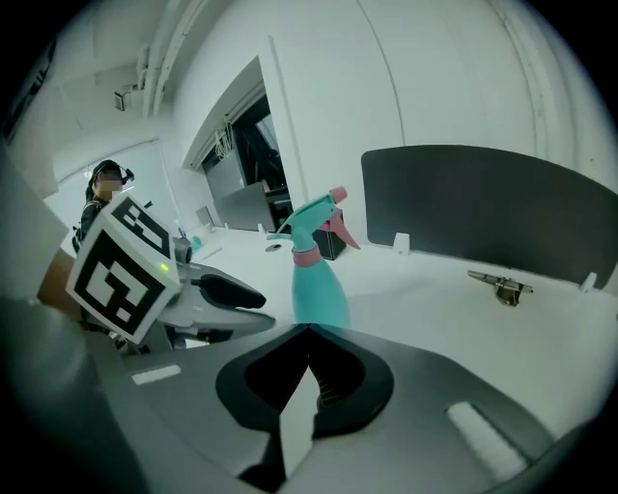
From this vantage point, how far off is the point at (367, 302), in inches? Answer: I'd estimate 9.7 inches.
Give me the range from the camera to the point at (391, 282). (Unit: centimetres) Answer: It's 27.2 centimetres away.
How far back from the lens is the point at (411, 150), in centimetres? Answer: 21.9 centimetres, roughly.
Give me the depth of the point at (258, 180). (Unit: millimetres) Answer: It's roughly 1309 millimetres from the lens.
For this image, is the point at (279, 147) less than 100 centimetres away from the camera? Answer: Yes.
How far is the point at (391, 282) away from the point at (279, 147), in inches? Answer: 29.7 inches
